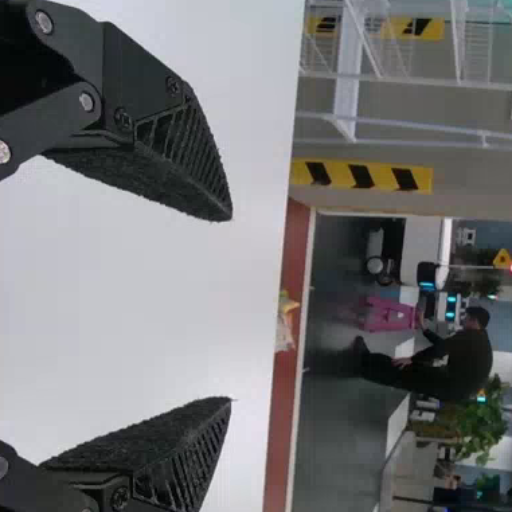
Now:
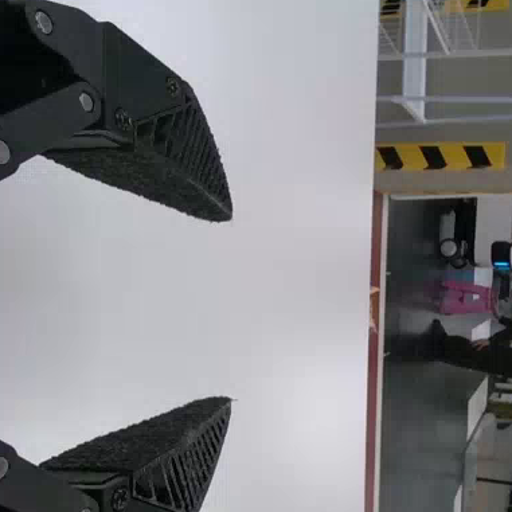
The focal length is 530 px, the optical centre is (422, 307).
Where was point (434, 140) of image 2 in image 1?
[363, 159]
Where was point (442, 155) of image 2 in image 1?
[370, 174]
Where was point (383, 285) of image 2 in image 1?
[306, 300]
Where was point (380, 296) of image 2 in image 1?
[302, 310]
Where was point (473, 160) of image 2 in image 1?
[401, 182]
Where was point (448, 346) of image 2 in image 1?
[370, 363]
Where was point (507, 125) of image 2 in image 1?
[434, 152]
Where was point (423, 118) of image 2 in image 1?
[354, 138]
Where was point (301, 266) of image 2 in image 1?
[199, 289]
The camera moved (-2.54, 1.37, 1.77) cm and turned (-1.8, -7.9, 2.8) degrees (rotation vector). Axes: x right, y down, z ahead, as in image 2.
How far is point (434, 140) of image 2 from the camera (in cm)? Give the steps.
In image 1: (363, 159)
Lens distortion: small
Without the rotation = (363, 159) rotated by (1.8, 7.9, -2.8) degrees = (429, 143)
Shift in x = 429 − 434 = -5 px, too small to triangulate
Estimated depth ≈ 221.9 cm
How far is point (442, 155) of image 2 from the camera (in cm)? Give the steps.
In image 1: (370, 174)
Lens distortion: small
Without the rotation = (370, 174) rotated by (1.8, 7.9, -2.8) degrees = (436, 158)
Shift in x = 436 − 442 = -6 px, too small to triangulate
Estimated depth ≈ 221.6 cm
